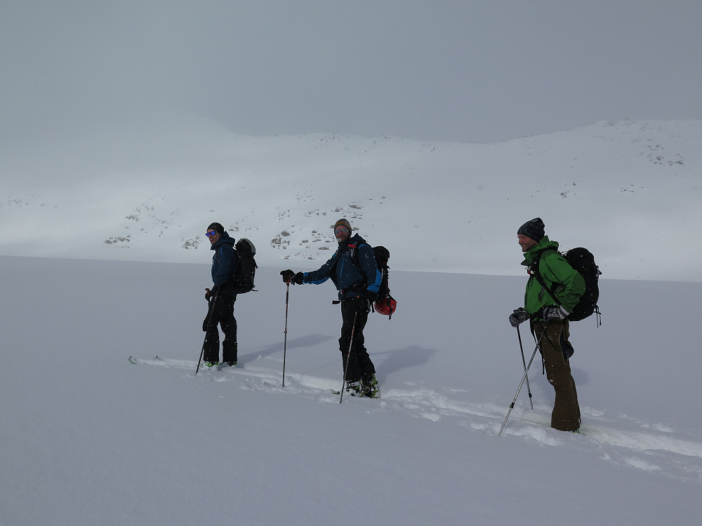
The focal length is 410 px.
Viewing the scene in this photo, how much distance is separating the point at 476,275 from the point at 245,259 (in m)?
19.9

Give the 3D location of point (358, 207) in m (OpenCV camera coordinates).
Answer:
(0.72, -5.48, 40.44)

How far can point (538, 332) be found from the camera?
14.1 ft

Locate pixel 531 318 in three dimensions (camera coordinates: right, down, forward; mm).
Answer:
(1938, 591, 4418)

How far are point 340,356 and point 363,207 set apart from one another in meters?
34.5

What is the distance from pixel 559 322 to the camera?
13.6ft

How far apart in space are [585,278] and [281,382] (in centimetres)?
369

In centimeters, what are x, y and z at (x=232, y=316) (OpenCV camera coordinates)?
(-175, 80, 611)

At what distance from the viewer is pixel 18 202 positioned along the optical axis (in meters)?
54.0

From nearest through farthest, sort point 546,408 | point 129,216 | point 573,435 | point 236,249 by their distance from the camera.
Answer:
1. point 573,435
2. point 546,408
3. point 236,249
4. point 129,216

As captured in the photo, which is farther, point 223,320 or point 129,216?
point 129,216

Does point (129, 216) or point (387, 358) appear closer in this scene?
point (387, 358)

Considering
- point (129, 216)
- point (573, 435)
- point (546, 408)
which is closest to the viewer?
point (573, 435)

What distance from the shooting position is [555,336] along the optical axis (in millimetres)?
4145

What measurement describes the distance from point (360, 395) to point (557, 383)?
2.15 m

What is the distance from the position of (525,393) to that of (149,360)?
5.18 metres

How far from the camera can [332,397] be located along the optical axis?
15.6 feet

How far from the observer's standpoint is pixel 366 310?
5.01 metres

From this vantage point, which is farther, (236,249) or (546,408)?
(236,249)

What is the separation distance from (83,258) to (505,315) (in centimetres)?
3784

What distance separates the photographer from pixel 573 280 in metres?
3.81

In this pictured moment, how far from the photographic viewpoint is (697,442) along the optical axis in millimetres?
3910

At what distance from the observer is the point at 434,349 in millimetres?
7406
